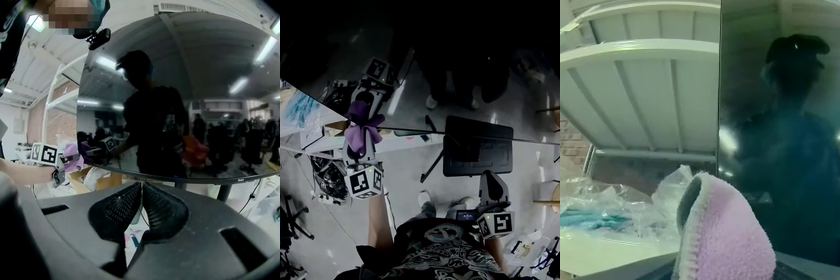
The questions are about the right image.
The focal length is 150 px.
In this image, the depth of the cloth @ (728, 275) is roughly 1.9 inches.
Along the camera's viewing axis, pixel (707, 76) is 15.5 inches out.
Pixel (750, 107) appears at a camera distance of 5.6 inches.
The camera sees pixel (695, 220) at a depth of 2.4 inches.
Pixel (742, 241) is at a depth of 2.4 inches.
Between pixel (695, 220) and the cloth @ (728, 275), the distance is 1.2 inches.
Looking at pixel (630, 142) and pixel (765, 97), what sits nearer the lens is pixel (765, 97).
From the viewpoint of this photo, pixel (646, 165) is 31.0 inches away.
